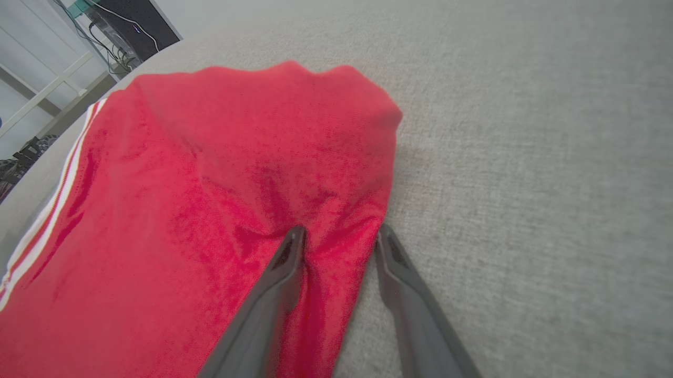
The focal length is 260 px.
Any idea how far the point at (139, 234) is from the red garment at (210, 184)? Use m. 0.05 m
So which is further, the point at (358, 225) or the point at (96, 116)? the point at (96, 116)
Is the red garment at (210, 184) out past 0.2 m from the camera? no
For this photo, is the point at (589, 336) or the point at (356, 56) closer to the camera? the point at (589, 336)
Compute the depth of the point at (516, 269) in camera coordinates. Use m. 0.07 m
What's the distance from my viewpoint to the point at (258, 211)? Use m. 0.10 m
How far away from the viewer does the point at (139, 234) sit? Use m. 0.12 m
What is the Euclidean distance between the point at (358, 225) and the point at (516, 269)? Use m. 0.05 m
